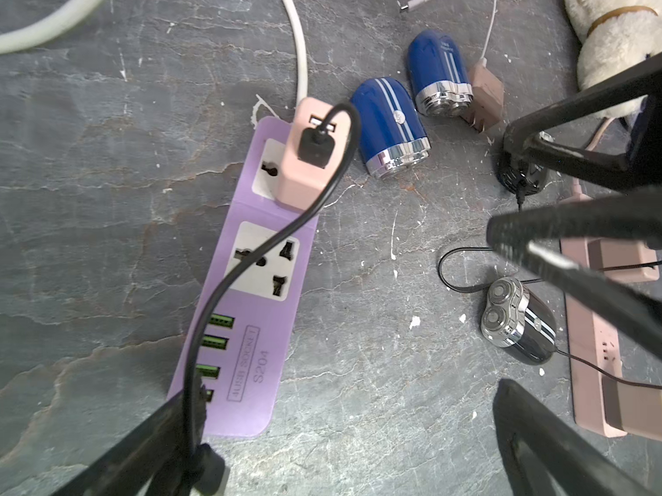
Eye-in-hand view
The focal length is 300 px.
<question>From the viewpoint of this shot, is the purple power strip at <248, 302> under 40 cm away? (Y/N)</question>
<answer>Y</answer>
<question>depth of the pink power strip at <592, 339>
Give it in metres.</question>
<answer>The depth is 0.281 m.</answer>
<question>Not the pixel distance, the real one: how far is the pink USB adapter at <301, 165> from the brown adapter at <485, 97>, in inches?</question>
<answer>It's about 9.2 in.</answer>
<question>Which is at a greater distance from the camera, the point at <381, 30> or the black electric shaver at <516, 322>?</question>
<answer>The point at <381, 30> lies farther out.</answer>
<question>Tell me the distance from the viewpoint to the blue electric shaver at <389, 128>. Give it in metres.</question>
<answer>That's 0.212 m.</answer>
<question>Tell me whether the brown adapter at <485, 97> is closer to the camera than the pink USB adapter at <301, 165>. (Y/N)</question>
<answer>N</answer>
